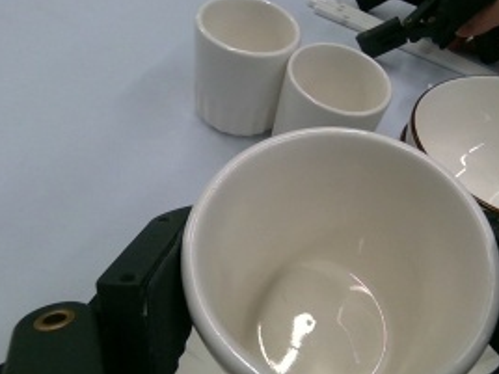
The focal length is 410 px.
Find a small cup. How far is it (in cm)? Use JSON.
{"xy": [246, 30], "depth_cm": 26.7}
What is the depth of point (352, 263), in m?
0.125
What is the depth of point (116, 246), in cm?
21.6
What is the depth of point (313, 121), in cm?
22.2
